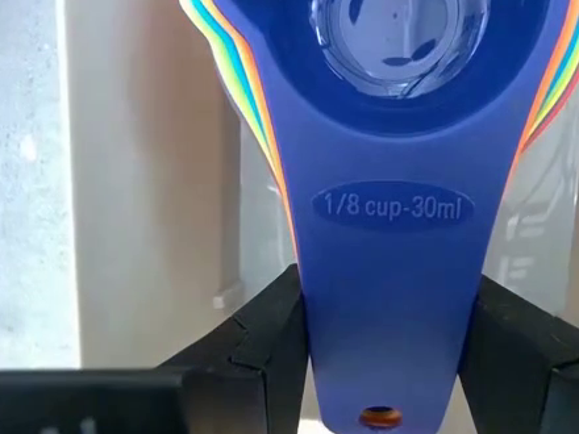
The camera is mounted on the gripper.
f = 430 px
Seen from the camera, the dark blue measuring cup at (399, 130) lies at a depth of 7 centimetres.
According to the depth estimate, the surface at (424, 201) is 7 centimetres from the camera.
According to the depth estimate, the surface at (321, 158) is 7 centimetres from the camera.
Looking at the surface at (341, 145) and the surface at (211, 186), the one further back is the surface at (211, 186).
